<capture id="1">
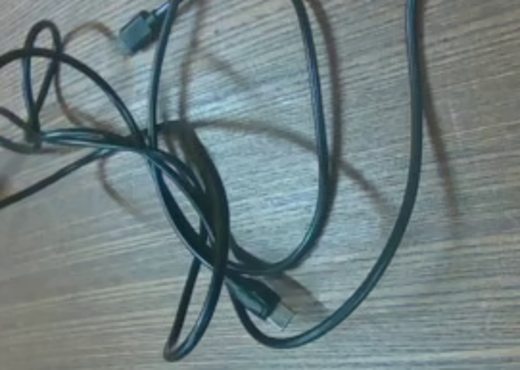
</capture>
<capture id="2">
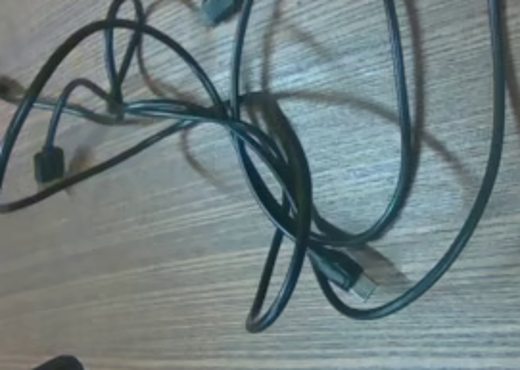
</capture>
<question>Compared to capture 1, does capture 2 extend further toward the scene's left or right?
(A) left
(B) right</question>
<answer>A</answer>
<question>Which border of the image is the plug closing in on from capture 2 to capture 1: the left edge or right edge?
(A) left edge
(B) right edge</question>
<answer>A</answer>
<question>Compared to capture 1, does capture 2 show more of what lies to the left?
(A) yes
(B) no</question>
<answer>A</answer>
